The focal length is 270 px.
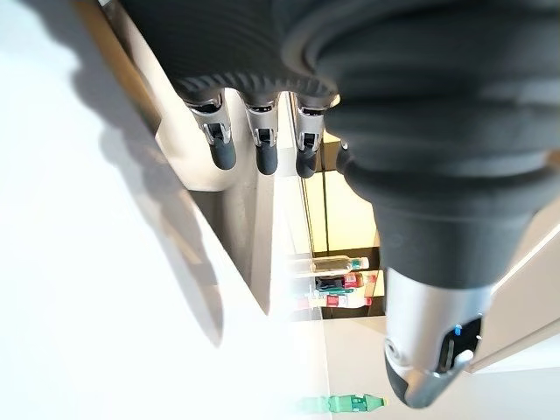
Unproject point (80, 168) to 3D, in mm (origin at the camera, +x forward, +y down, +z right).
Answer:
(64, -13, -48)

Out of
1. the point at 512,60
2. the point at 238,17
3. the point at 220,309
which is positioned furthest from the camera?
the point at 220,309

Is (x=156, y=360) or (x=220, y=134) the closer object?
(x=156, y=360)

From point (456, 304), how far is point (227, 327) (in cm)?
10.3

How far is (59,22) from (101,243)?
2.04 inches

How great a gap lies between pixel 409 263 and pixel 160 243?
7.5cm

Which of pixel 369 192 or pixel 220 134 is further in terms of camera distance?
pixel 220 134

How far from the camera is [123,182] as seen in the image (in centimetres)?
7.6

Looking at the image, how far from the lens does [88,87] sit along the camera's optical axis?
6.9 cm

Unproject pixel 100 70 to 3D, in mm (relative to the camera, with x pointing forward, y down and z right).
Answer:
(73, -41, -50)

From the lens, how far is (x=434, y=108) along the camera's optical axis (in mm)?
50

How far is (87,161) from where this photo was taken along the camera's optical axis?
0.065 m

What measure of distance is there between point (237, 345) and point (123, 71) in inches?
5.09

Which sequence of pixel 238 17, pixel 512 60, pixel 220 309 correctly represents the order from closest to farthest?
1. pixel 512 60
2. pixel 238 17
3. pixel 220 309

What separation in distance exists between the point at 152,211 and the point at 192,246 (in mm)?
25

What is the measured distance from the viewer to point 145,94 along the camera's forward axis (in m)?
0.092

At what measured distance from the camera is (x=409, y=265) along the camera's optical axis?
69mm

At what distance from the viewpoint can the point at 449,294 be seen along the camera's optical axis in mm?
68

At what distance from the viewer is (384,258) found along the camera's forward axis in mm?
77

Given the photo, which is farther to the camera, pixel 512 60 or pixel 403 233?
pixel 403 233

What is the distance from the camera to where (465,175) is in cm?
5.3

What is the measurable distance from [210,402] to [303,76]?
0.124 m

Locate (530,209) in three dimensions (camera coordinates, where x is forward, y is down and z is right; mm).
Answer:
(54, -3, 48)
